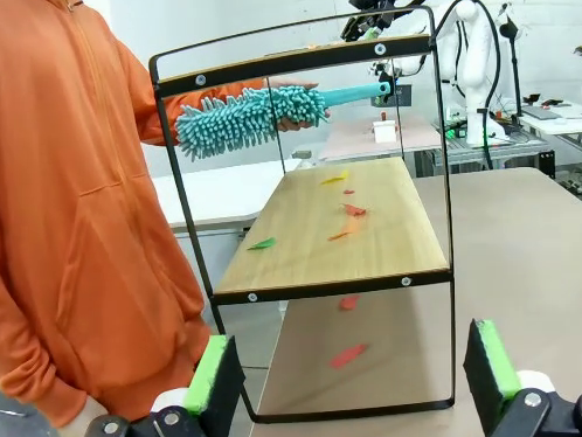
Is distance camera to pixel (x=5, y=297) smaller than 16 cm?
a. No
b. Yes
a

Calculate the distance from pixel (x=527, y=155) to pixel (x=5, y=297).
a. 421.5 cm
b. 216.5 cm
b

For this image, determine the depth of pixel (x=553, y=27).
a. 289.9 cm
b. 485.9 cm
a

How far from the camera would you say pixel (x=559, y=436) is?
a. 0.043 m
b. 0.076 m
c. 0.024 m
b

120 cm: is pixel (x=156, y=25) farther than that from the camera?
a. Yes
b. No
a

